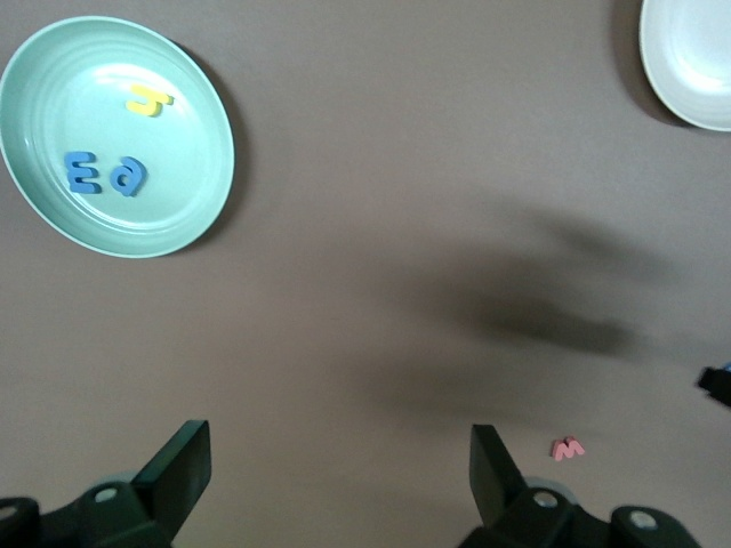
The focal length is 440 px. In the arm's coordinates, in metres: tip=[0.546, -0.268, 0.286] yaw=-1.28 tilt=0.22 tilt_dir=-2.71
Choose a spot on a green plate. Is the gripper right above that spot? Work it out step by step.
Green plate: at (66, 82)
Spot straight below the gripper: (348, 254)
Gap right in the picture ≈ -0.237 m
Gap up in the picture ≈ 0.164 m
Picture right, in the arm's axes = (cos(yaw), sin(yaw)) = (cos(-1.28), sin(-1.28)) = (0.287, -0.958)
Picture up, in the arm's axes = (-sin(yaw), cos(yaw)) = (0.958, 0.287)
Move = gap right × picture right + gap up × picture up = -0.237 × (0.287, -0.958) + 0.164 × (0.958, 0.287) = (0.089, 0.274) m
Target = tip + move = (0.546, -0.268) + (0.089, 0.274) = (0.635, 0.006) m
Length of the move = √(0.089² + 0.274²) = 0.288 m
Lined up (within 0.02 m)? 0.288 ≥ 0.02, so no
